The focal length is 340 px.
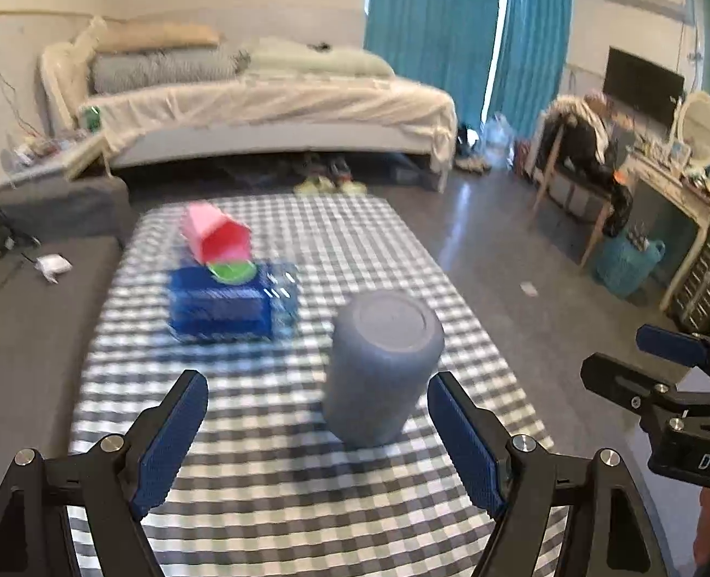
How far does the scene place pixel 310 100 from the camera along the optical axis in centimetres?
141.4

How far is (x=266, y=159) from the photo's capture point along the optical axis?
190.3 centimetres

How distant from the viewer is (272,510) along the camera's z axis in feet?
0.600

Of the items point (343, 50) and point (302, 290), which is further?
point (343, 50)

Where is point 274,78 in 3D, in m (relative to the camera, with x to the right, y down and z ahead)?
(-0.394, -1.112, 1.484)

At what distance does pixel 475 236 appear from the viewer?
1.598 meters

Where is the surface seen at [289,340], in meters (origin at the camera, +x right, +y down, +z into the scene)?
(-0.059, 0.048, 0.302)

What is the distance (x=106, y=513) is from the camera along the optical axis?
42 mm

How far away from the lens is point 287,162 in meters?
1.930

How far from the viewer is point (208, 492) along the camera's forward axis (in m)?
0.182

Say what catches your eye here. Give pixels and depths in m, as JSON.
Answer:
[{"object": "grey cup", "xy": [381, 368], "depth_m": 0.178}, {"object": "checked counter", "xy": [275, 513], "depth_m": 0.182}]

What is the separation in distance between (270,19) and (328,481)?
317.2cm

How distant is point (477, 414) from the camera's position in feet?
0.290

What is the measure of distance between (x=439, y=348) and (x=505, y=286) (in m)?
1.256

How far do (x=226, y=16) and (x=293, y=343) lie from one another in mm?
3052

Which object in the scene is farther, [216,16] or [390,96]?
[216,16]

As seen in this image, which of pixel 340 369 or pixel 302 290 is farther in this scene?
pixel 302 290

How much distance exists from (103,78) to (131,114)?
34.8 centimetres
